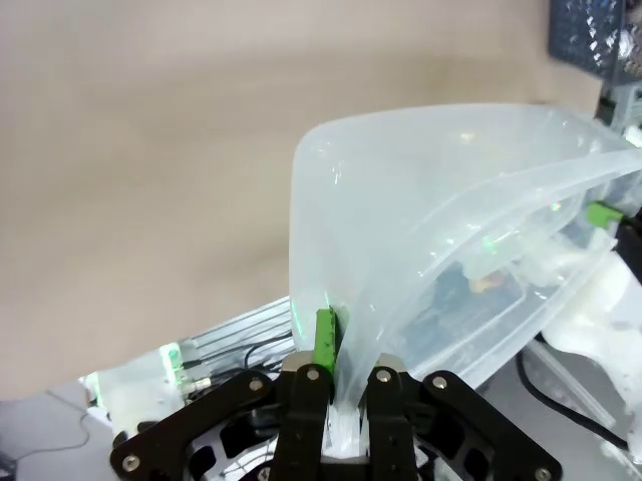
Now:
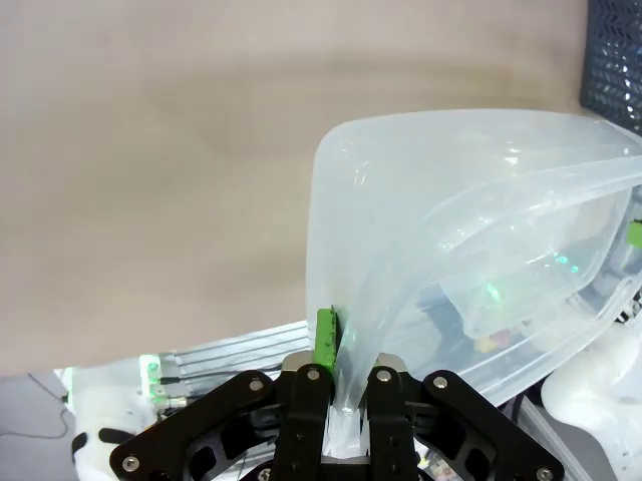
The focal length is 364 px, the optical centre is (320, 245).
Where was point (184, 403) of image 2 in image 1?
[207, 384]
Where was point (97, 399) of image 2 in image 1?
[128, 395]
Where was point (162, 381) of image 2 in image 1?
[184, 366]
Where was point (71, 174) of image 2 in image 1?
[82, 185]
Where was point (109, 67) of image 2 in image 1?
[107, 77]
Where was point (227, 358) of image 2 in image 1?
[240, 333]
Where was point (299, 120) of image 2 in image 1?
[292, 102]
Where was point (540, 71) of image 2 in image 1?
[507, 28]
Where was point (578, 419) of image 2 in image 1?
[579, 347]
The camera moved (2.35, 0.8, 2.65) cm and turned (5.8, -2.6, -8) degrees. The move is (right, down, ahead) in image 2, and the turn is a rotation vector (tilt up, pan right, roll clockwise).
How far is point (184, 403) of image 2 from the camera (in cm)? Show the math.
Same point in image 1: (207, 384)
Lens distortion: too large to triangulate
Depth ~ 57.5 cm
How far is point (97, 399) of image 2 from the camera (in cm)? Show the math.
Same point in image 1: (128, 395)
Lens distortion: too large to triangulate
Depth ~ 42.7 cm
